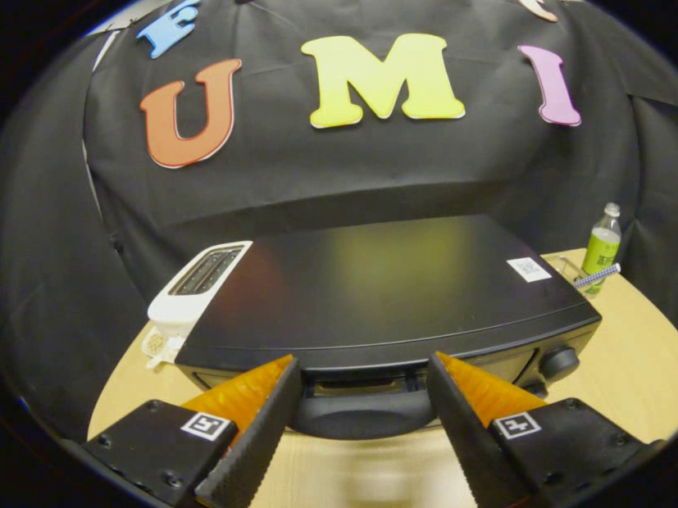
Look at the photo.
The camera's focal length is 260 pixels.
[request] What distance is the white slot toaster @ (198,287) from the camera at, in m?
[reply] Around 0.310 metres.
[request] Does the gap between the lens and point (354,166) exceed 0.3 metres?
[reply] Yes.
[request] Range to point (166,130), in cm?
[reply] Around 48.0 centimetres.
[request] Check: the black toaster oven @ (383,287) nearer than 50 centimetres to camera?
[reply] Yes.
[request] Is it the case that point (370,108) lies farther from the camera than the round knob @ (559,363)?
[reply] Yes.
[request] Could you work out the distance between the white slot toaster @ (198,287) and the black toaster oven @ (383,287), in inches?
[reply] Around 9.6 inches.
